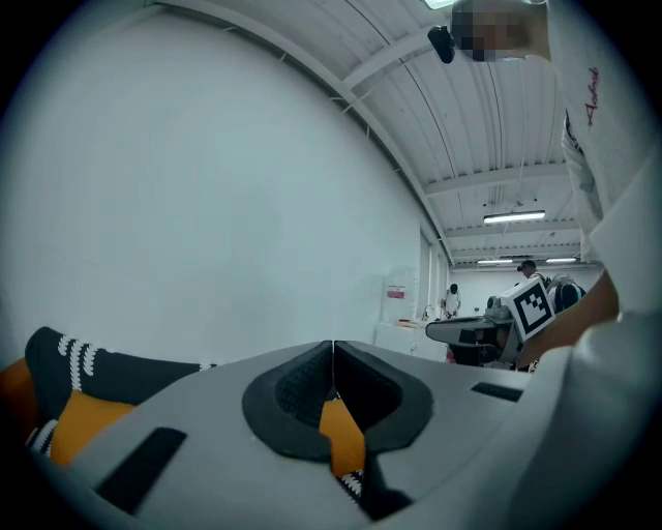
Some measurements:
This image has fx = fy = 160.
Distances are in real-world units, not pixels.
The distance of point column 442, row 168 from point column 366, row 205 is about 1687 mm.
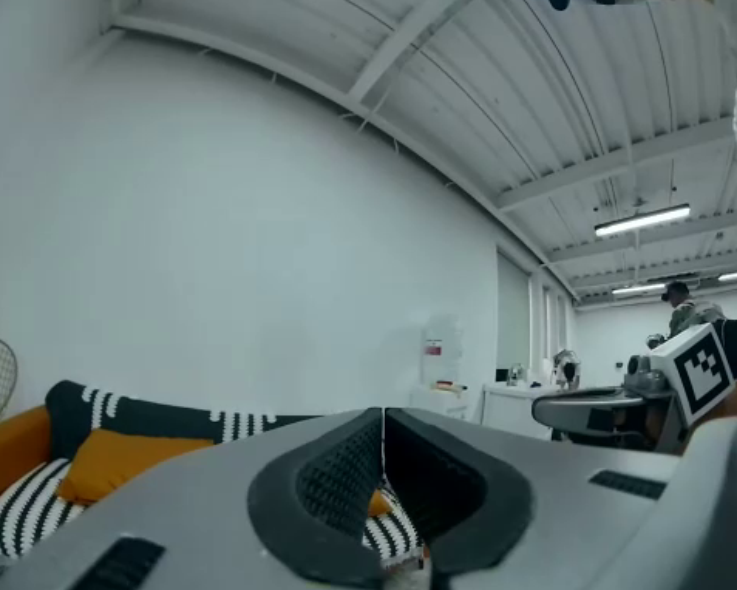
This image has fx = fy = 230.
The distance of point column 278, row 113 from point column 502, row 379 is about 3484 mm.
